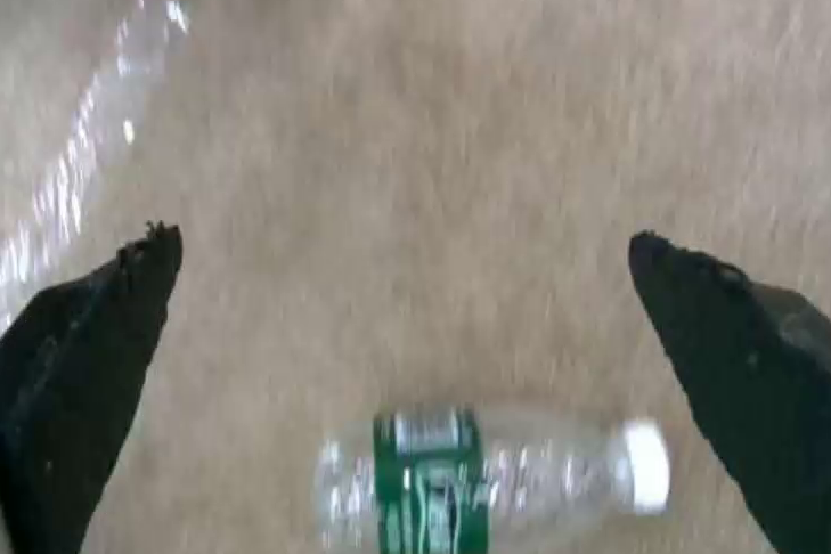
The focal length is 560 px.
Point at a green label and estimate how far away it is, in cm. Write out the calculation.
Position in the image: (429, 454)
Edge pixels: (375, 491), (483, 484)
Size in pixels = sqrt((483 - 375)**2 + (491 - 484)**2) = 108 px
True size ~ 5.2 cm
Distance from the camera = focal length * true size / size in pixels = 560 * 5.2 / 108 = 27.0 cm
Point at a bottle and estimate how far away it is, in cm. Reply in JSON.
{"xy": [451, 485], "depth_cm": 26.6}
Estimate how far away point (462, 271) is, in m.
0.336
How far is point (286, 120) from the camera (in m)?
0.367
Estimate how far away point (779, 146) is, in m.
0.316
